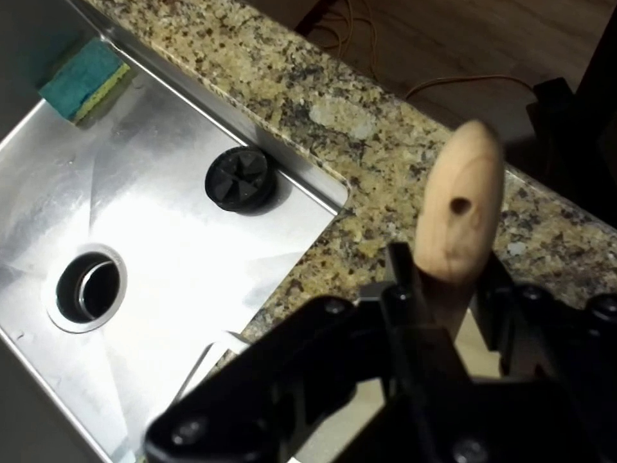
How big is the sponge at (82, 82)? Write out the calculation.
True size ≈ 11.3 cm
Endpoints: (55, 110), (114, 51)
Size in pixels = √((114 - 55)² + (110 - 51)²) = 83 px
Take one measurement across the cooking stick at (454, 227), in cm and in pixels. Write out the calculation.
True size ≈ 2.5 cm
Endpoints: (418, 219), (494, 237)
Size in pixels = √((494 - 418)² + (237 - 219)²) = 78 px
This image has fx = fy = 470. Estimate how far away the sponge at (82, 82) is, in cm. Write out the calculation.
Distance = focal length · true size / size in pixels = 470 · 11.3 / 83 = 64.0 cm
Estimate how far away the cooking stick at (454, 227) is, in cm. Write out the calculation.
Distance = focal length · true size / size in pixels = 470 · 2.5 / 78 = 15.1 cm
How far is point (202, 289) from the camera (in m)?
0.57
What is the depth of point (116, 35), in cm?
60.6
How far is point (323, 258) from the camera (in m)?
0.38
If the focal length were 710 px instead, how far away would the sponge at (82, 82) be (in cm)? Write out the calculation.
Distance = focal length · true size / size in pixels = 710 · 11.3 / 83 = 96.7 cm
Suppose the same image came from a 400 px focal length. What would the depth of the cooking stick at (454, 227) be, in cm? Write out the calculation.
Distance = focal length · true size / size in pixels = 400 · 2.5 / 78 = 12.8 cm
